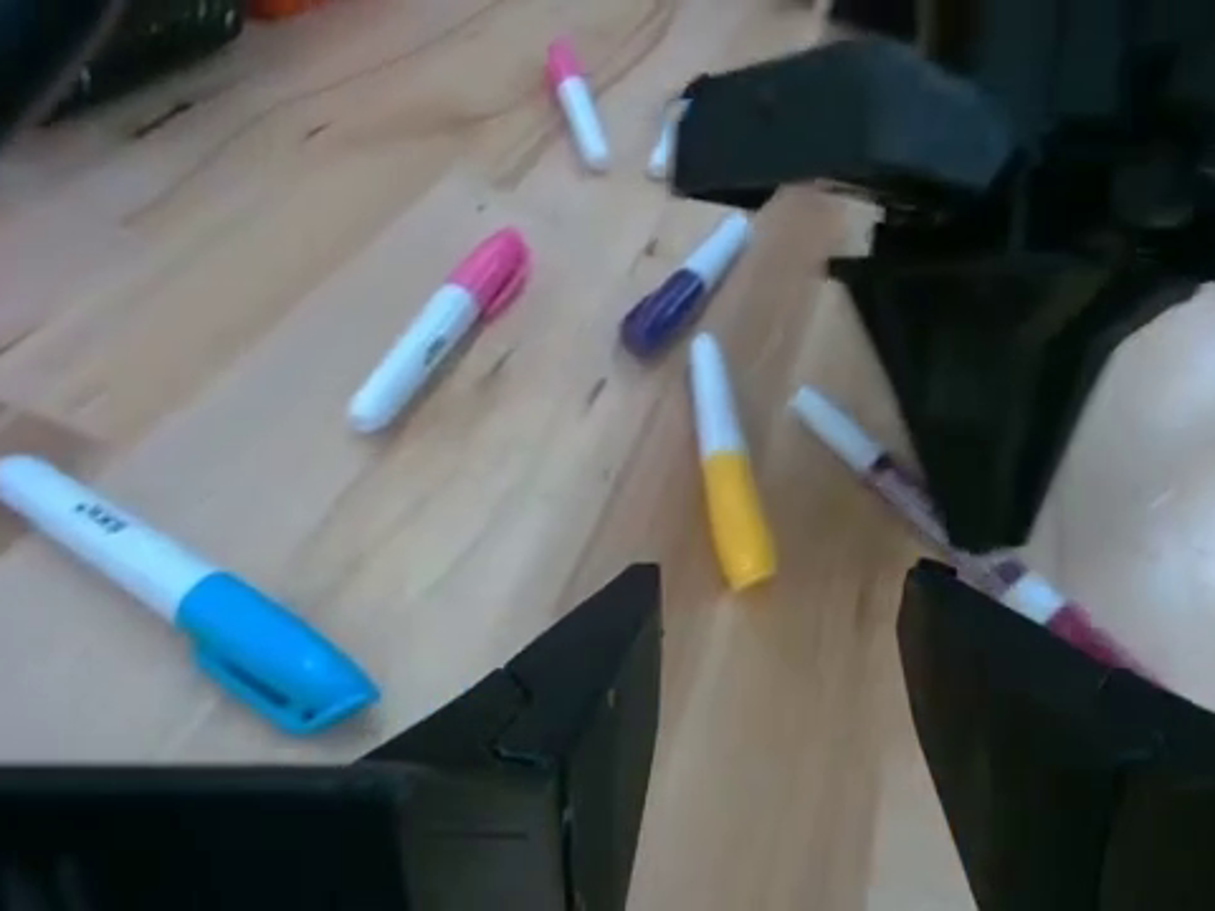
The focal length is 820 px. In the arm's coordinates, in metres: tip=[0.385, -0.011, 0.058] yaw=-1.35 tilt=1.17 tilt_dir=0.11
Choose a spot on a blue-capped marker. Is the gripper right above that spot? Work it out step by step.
Blue-capped marker: at (264, 654)
Spot straight below the gripper: (680, 815)
Offset right in the image ≈ -0.078 m
Offset up in the image ≈ 0.014 m
Image right, in the arm's axes = (cos(yaw), sin(yaw)) = (cos(-1.35), sin(-1.35)) = (0.219, -0.976)
Image up, in the arm's axes = (-sin(yaw), cos(yaw)) = (0.976, 0.219)
Move = offset right × image right + offset up × image up = -0.078 × (0.219, -0.976) + 0.014 × (0.976, 0.219) = (-0.003, 0.079) m
Target = tip + move = (0.385, -0.011) + (-0.003, 0.079) = (0.382, 0.068) m
Distance to move = √((-0.003)² + 0.079²) = 0.079 m
Lined up (within 0.02 m)? 0.079 ≥ 0.02, so no
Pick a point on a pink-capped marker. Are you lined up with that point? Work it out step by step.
Pink-capped marker: at (484, 287)
Spot straight below the gripper: (680, 815)
Offset right in the image ≈ -0.063 m
Offset up in the image ≈ 0.131 m
Image right, in the arm's axes = (cos(yaw), sin(yaw)) = (cos(-1.35), sin(-1.35)) = (0.219, -0.976)
Image up, in the arm's axes = (-sin(yaw), cos(yaw)) = (0.976, 0.219)
Move = offset right × image right + offset up × image up = -0.063 × (0.219, -0.976) + 0.131 × (0.976, 0.219) = (0.114, 0.090) m
Target = tip + move = (0.385, -0.011) + (0.114, 0.090) = (0.499, 0.079) m
Distance to move = √(0.114² + 0.090²) = 0.145 m
Lined up (within 0.02 m)? 0.145 ≥ 0.02, so no
